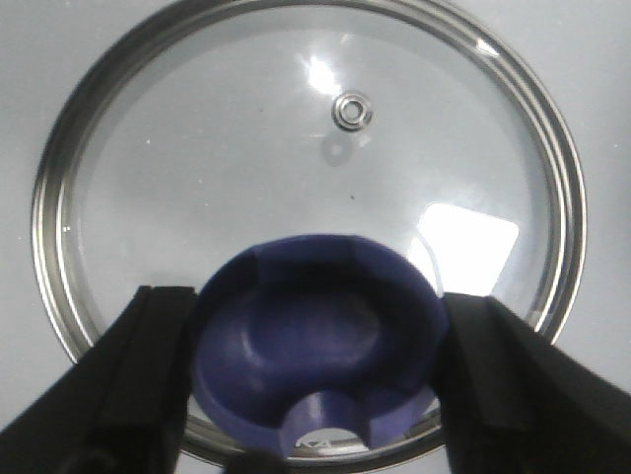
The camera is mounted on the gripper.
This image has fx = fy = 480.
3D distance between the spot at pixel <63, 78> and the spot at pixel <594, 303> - 7.6 inches
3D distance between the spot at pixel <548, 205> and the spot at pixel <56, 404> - 6.0 inches
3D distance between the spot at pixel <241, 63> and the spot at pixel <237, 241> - 2.3 inches
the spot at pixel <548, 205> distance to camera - 6.4 inches
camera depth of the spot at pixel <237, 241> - 6.5 inches
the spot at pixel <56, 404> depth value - 2.9 inches
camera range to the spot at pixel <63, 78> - 5.8 inches
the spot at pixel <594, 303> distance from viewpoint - 7.0 inches
